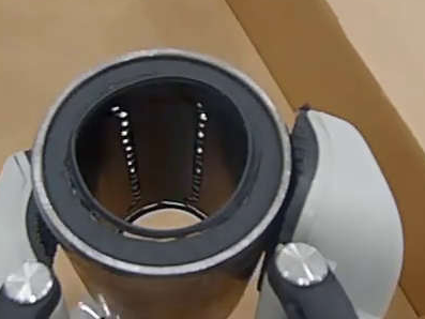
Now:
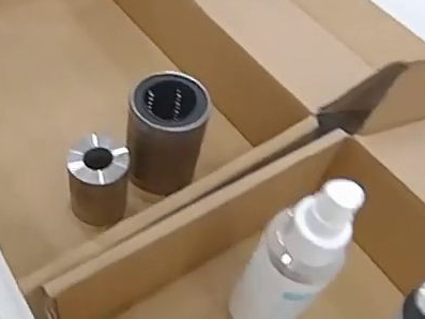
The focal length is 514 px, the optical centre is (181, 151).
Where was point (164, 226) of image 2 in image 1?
out of view
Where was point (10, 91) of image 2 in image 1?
[21, 118]
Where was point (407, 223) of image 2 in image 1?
out of view
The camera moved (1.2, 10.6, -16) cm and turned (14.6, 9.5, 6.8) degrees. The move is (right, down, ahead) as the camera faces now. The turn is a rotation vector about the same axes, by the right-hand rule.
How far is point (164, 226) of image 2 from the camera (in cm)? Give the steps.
In image 1: out of view, so can't triangulate
Depth by eye ≈ 27.2 cm
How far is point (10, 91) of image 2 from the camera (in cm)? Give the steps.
In image 1: (21, 118)
Lens distortion: small
Without the rotation = (21, 118) rotated by (-14.6, -9.5, -6.8) degrees = (-79, 279)
Parallax in y = 279 − 91 = 188 px
Pixels from centre = 279 − 151 = 128 px
Depth = (focal length × move down − pixels from centre × move ahead) ÷ parallax = (514 × 10.6 − 128 × (-16)) ÷ 188 = (5448.4 − (-2048)) ÷ 188 = 7496.4 ÷ 188 = 39.9 cm
